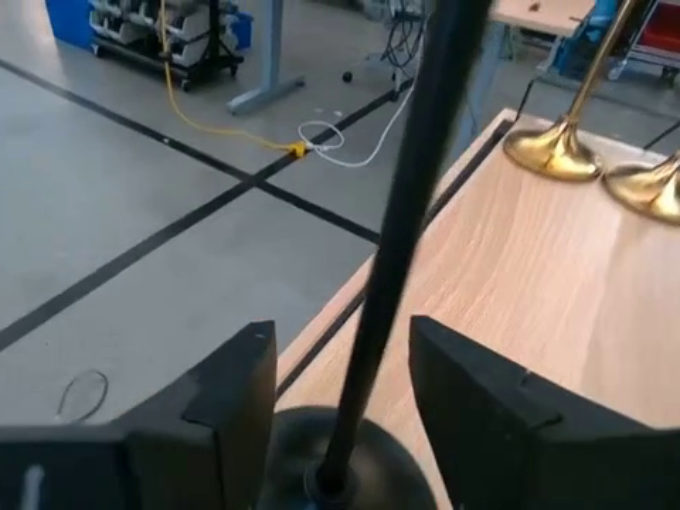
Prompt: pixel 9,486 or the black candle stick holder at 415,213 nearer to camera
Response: Pixel 9,486, by the look of it.

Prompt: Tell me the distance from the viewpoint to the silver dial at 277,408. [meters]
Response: I can't answer that: there isn't a silver dial in the photo.

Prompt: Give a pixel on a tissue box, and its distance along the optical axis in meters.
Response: I can't spot any tissue box.

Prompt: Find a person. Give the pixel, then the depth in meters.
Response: No person in view, so I can't say.

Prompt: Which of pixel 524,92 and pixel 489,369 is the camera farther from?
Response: Pixel 524,92, it's more distant.

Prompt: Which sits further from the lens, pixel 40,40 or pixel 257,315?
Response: It's pixel 40,40.

